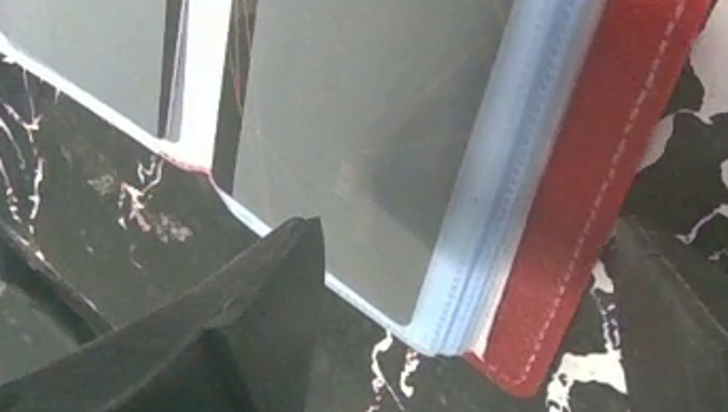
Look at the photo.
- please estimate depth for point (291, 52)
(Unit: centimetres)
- 16.5 cm
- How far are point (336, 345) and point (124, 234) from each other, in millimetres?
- 72 mm
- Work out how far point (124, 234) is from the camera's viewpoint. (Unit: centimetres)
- 25.3 cm
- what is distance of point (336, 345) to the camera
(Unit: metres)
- 0.215 m
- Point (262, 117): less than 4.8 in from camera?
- No
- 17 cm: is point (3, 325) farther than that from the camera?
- Yes
